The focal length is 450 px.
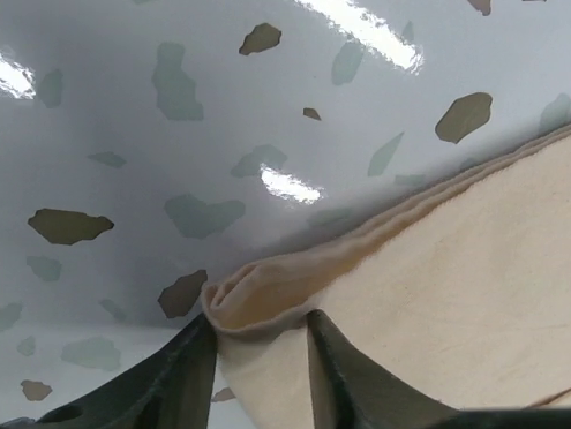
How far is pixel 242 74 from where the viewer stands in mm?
109

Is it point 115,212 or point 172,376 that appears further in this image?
point 115,212

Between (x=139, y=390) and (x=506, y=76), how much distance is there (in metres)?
0.13

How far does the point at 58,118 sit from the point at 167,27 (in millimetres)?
32

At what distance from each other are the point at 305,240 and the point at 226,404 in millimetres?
72

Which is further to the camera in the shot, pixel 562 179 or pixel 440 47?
pixel 562 179

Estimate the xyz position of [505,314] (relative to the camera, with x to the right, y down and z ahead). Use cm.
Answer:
(9.6, 4.3, 19.2)

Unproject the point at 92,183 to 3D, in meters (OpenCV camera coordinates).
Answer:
(-0.048, -0.008, 0.112)

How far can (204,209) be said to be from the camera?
0.12m

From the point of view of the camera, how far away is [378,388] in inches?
3.18

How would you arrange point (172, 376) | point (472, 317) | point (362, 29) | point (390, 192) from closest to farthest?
point (172, 376) → point (362, 29) → point (390, 192) → point (472, 317)

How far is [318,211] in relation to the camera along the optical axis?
0.14 m

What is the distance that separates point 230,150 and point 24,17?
51 mm

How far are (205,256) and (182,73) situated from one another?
0.05 metres

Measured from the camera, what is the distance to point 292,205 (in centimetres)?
13.3

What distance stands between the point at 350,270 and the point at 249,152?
0.05 meters

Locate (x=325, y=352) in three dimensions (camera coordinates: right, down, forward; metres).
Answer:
(0.010, 0.034, 0.110)

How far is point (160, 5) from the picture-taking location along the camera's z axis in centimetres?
9.6

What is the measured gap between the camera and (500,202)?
15.2 cm

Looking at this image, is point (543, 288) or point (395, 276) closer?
point (395, 276)

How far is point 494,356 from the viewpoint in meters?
0.21

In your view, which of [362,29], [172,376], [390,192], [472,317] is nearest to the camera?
[172,376]

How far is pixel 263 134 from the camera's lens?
0.390ft
